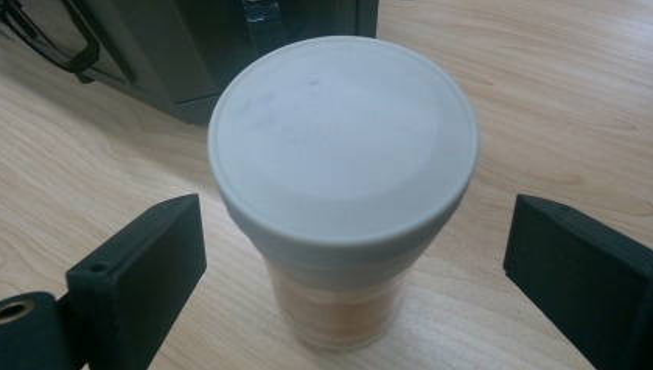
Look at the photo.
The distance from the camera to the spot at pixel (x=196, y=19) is 161 mm.
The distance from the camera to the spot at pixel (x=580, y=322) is 72 mm.
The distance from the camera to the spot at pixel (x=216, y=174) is 61 mm.
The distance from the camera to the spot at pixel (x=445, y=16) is 288 mm.
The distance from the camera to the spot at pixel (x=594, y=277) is 68 mm.
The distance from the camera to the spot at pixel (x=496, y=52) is 262 mm.
